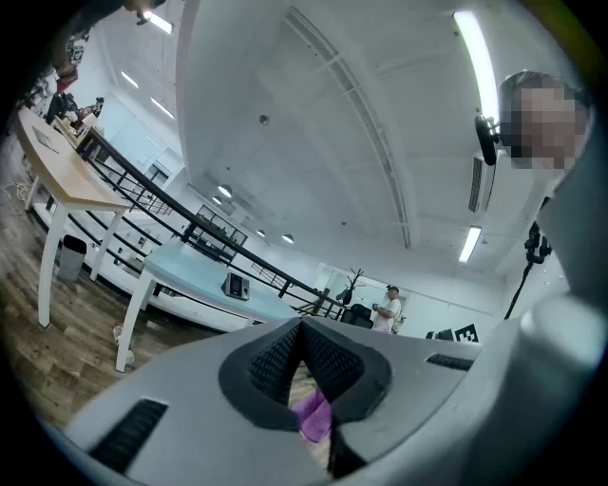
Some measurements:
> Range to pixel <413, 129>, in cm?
~147cm.
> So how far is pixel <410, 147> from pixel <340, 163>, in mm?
~1474mm.
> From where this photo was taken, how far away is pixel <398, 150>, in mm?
~1849mm.
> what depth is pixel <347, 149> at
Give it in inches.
~98in.
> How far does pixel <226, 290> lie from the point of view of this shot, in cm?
~68cm.
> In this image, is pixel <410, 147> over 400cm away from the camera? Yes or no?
No.
